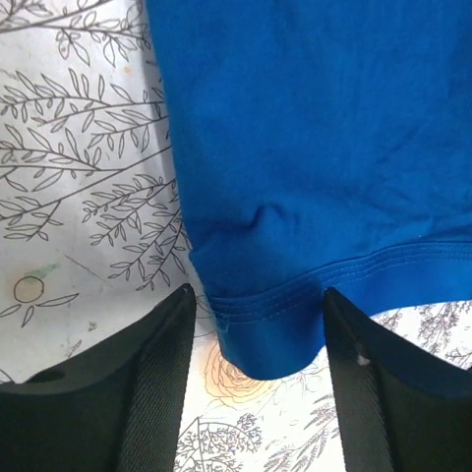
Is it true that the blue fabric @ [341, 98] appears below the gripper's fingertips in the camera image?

no

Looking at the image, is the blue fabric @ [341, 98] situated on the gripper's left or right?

right

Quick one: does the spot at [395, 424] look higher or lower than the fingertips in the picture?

lower

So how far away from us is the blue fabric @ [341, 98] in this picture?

15.3 cm

